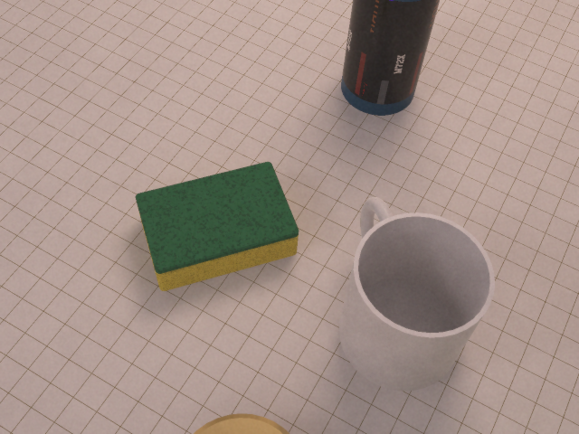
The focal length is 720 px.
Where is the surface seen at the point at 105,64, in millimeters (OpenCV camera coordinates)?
(-169, -140, 658)

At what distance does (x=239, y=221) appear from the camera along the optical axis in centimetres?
53.1

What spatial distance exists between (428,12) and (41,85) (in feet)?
1.129

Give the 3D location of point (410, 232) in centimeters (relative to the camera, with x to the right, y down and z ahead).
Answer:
(8.2, 1.1, 48.6)

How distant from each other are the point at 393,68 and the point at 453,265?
0.184 meters

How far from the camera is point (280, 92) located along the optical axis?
0.648m

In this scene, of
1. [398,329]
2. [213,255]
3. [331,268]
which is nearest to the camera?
[398,329]

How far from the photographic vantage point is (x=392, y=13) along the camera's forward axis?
0.541 meters

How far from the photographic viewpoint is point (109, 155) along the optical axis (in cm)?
60.2

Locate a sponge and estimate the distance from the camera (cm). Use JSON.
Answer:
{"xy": [217, 225], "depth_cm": 52.8}

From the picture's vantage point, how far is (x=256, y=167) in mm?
558

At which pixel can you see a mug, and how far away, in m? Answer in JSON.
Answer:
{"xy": [414, 294], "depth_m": 0.537}

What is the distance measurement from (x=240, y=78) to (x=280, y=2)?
0.111 metres

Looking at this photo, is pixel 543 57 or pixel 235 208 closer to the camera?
pixel 235 208

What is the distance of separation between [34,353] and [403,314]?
266 mm

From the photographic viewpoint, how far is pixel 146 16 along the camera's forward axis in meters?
0.695

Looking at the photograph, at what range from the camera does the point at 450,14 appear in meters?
0.714

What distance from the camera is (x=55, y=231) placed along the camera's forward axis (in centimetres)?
56.0

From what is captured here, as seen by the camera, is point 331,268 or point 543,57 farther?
point 543,57
